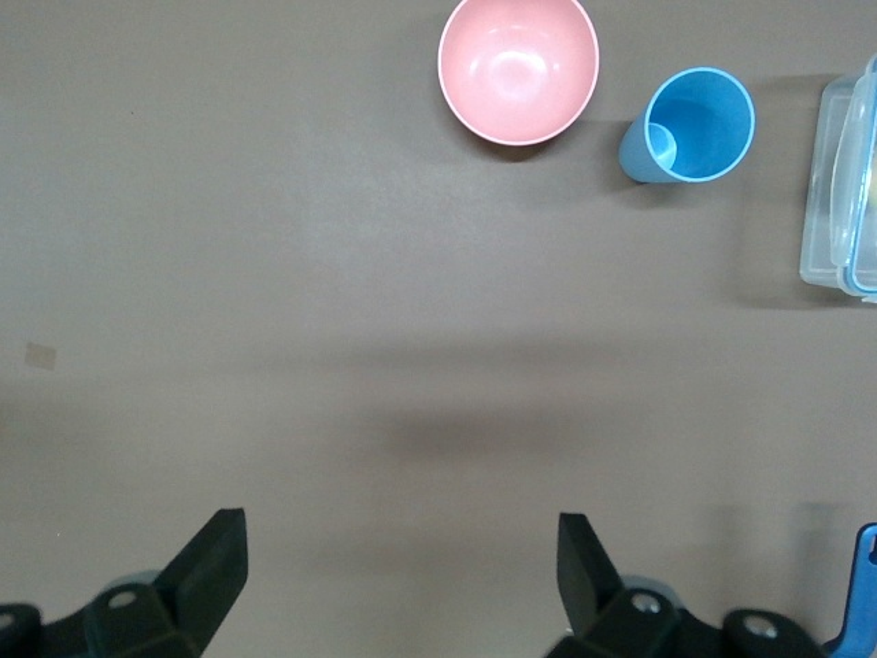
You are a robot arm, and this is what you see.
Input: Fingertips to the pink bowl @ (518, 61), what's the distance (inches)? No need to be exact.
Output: Approx. 17in
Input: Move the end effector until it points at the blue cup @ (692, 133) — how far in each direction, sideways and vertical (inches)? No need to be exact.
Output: Right: 9in and up: 8in
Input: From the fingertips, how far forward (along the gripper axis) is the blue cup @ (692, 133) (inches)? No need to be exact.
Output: Approx. 13in
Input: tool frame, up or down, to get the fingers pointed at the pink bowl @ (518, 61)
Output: Up
